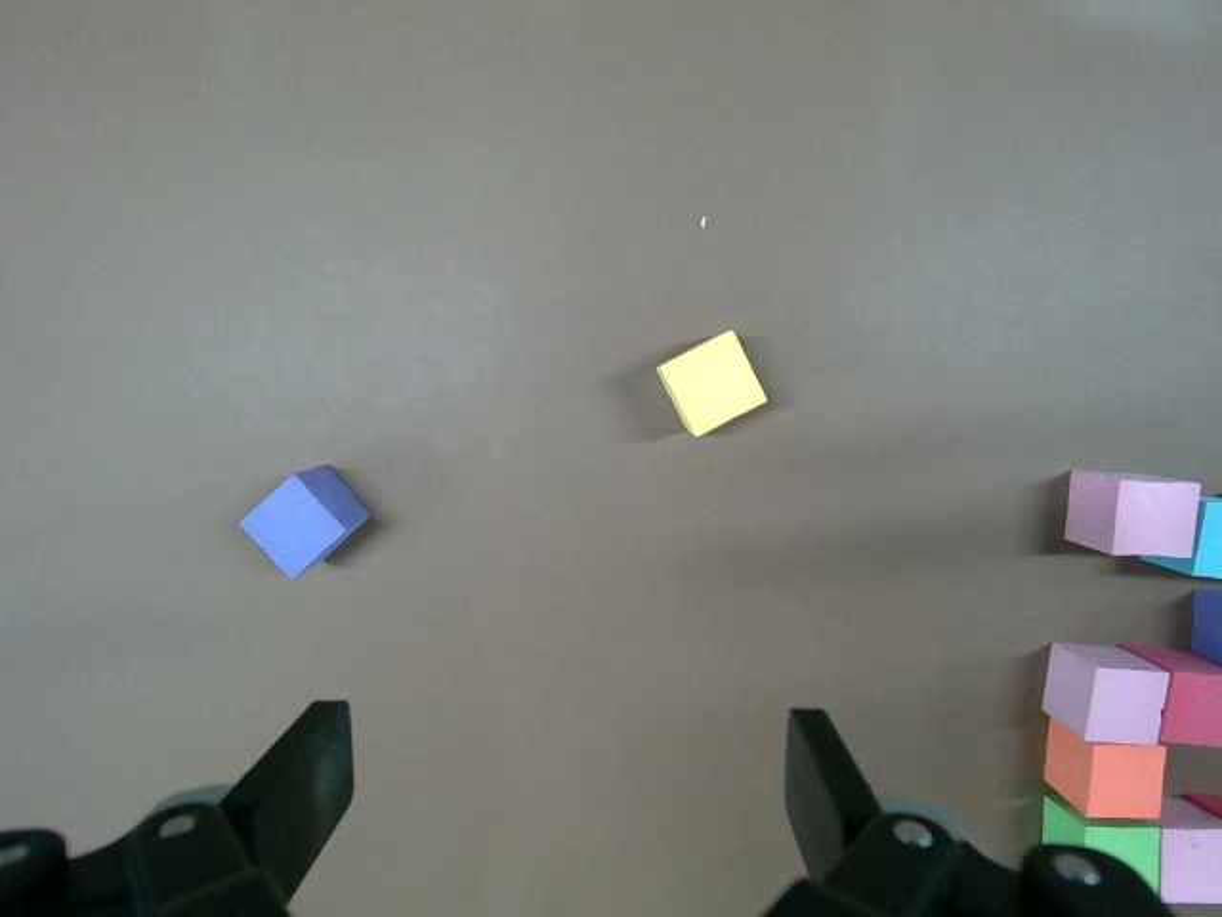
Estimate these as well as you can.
**From the camera's view, which of the two is not the leftmost: the purple block at (1104, 692) or the blue block at (308, 516)?
[A] the purple block
[B] the blue block**
[A] the purple block

**Does dragging the purple block at (1104, 692) leftward take it away from the middle of the image?
[A] yes
[B] no**
[B] no

**If the pink block at (1194, 696) were moved halfway toward the blue block at (308, 516), would it then be left of the blue block at (308, 516) in the camera's view?
[A] yes
[B] no**
[B] no

